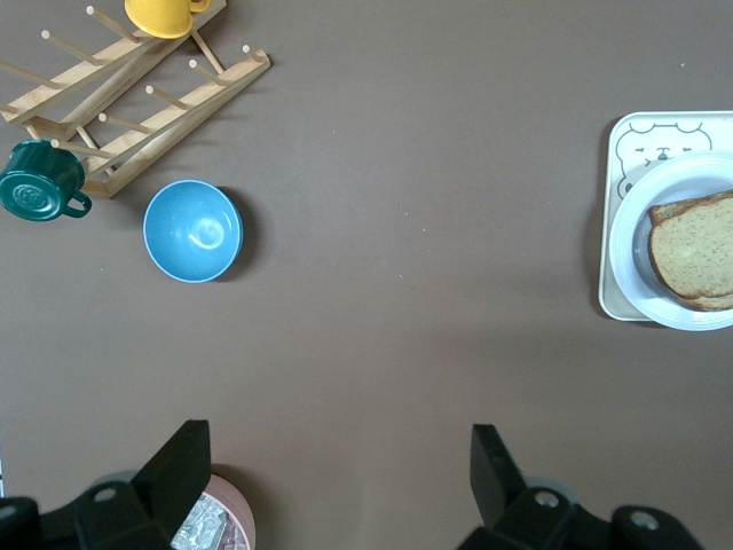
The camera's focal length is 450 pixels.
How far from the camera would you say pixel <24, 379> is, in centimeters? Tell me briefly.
From the viewpoint of this photo, pixel <24, 379> is 69.2 cm away.

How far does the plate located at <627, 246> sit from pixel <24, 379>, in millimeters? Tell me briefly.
From pixel <24, 379> to the plate located at <627, 246> it is 900 mm.

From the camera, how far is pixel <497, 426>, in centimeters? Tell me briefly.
The estimated depth of pixel <497, 426> from the camera is 62.8 cm.

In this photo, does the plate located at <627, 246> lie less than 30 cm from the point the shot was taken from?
No.

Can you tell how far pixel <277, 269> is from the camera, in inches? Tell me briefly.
Looking through the camera, pixel <277, 269> is about 24.9 in away.

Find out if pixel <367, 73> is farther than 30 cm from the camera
Yes.

